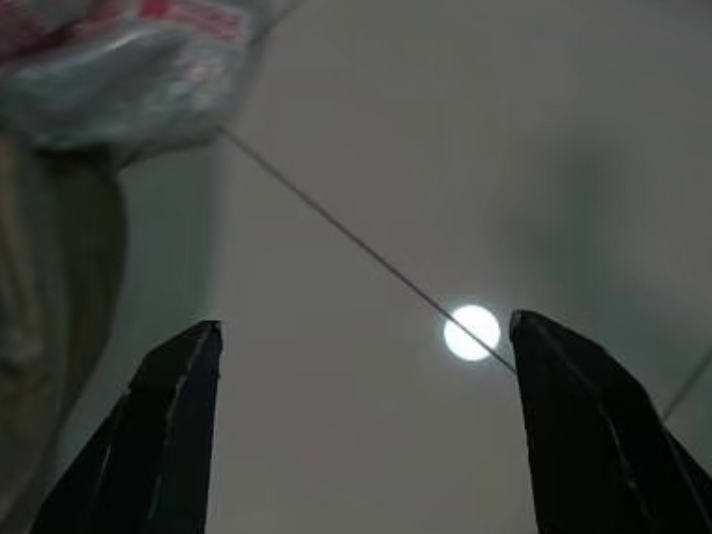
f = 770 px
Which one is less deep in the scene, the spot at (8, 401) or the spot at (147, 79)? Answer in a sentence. The spot at (8, 401) is closer to the camera.
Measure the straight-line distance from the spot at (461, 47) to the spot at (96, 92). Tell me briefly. About 39.2cm, straight-line.
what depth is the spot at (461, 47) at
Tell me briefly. 83.1cm, roughly.
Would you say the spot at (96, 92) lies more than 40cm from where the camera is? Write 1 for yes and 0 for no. 1
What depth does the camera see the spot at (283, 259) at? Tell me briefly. 73.6cm or so.
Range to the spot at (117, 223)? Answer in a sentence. That's 70.6cm.
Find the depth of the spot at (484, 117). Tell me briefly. Somewhere near 80.9cm.
